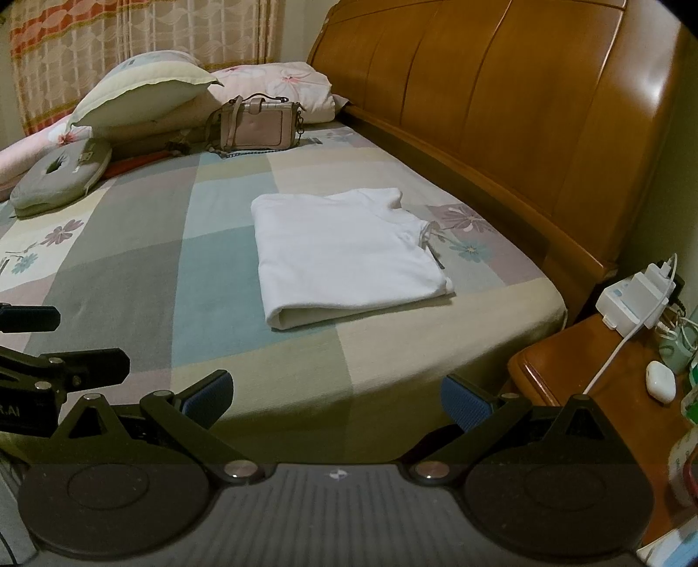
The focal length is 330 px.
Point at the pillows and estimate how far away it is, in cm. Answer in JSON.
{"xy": [144, 91], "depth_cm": 57.8}
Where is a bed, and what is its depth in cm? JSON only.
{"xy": [130, 279], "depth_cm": 37.6}
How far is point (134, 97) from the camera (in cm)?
57.8
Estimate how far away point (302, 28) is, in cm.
187.8
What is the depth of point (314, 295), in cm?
32.1
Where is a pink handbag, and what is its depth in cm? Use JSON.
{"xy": [258, 124], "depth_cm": 73.4}
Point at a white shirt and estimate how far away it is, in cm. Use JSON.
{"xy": [344, 253], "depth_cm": 37.1}
